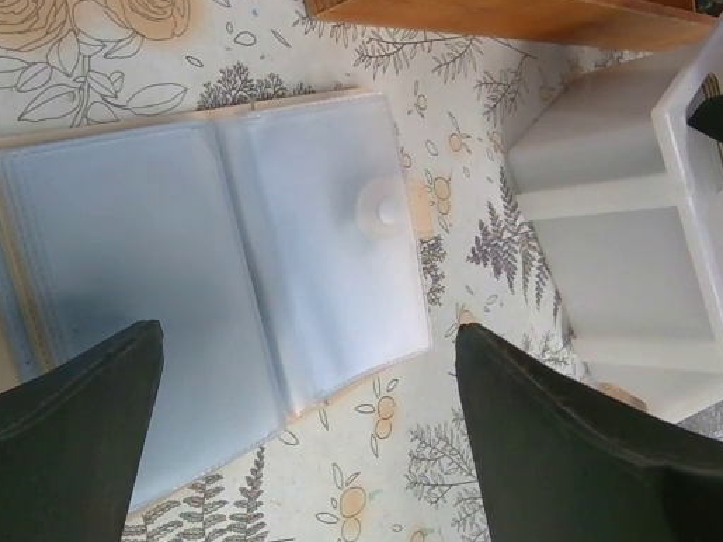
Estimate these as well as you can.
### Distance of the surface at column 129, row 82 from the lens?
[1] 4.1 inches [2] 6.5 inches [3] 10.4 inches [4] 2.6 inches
[2] 6.5 inches

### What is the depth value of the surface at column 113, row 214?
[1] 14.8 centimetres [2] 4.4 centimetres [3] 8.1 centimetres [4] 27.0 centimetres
[1] 14.8 centimetres

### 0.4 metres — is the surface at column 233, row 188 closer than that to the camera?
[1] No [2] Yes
[2] Yes

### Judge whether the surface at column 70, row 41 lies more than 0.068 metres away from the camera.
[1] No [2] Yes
[2] Yes

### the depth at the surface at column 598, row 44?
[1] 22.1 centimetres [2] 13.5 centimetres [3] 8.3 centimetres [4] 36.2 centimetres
[4] 36.2 centimetres

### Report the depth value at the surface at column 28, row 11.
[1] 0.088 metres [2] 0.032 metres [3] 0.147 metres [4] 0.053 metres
[3] 0.147 metres

